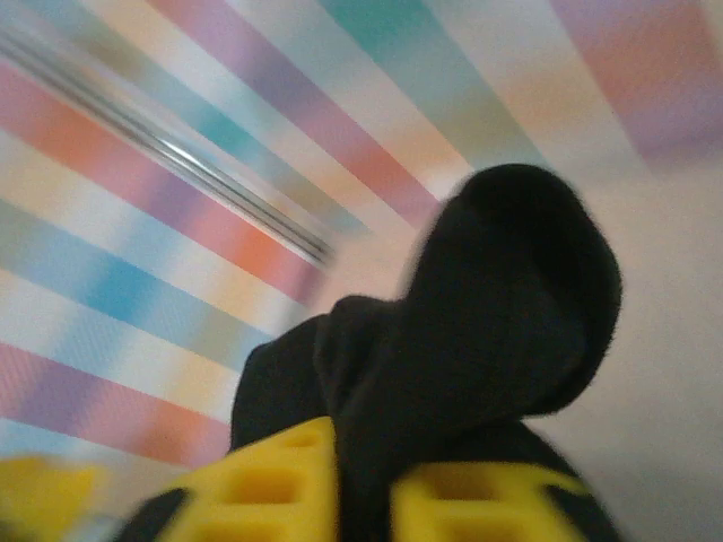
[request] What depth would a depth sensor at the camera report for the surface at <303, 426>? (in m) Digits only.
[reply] 0.084
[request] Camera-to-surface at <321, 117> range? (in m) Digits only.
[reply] 0.595
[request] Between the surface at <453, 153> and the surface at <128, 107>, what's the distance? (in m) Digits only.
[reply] 0.524
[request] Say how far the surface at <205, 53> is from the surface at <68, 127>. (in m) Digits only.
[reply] 0.277
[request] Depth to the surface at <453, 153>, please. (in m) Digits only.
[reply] 0.567
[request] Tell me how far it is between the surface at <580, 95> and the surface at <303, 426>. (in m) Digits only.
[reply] 0.466
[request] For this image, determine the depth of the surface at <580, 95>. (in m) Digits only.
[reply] 0.434
